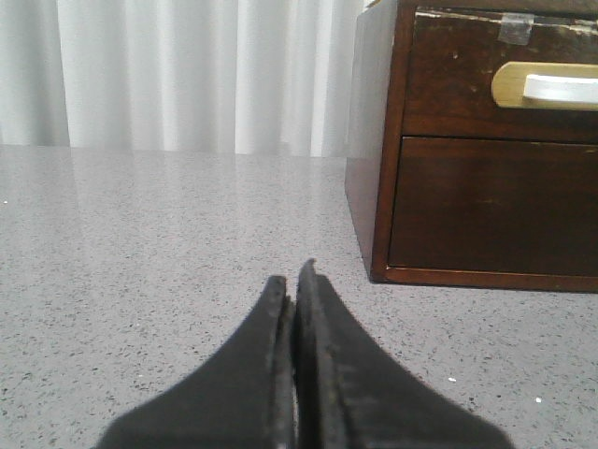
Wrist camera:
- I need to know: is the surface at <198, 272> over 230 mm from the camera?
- yes
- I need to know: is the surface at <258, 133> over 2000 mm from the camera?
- no
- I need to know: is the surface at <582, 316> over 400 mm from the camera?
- no
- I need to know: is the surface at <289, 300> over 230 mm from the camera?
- no
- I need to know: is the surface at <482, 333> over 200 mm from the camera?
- yes
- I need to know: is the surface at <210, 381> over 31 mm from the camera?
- yes
